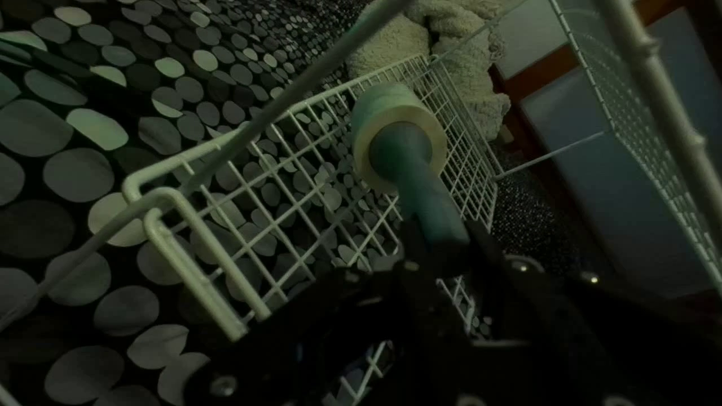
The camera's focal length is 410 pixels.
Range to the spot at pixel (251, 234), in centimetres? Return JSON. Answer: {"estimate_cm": 43.1}
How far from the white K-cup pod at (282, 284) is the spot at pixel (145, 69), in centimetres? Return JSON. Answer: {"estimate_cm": null}
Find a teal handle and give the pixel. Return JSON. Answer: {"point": [431, 208]}
